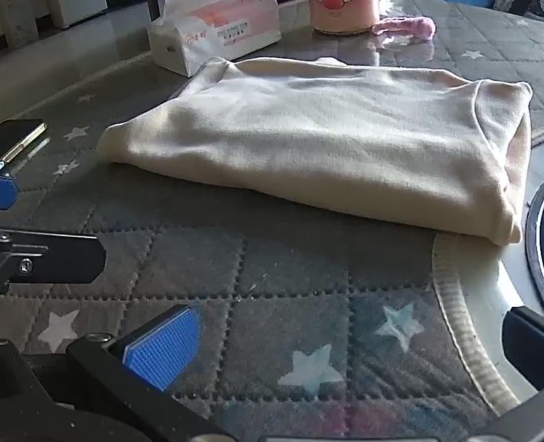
Prompt: What's the extra depth of pixel (239, 229) beyond pixel (92, 324)? A rough figure will do.
Response: 4cm

Prompt: Tell me whether pixel (353, 37) is closer to the camera than pixel (311, 286).
Response: no

Prompt: As seen in the photo, which lies farther from the camera: pixel (250, 124) or pixel (182, 265)?
Response: pixel (250, 124)

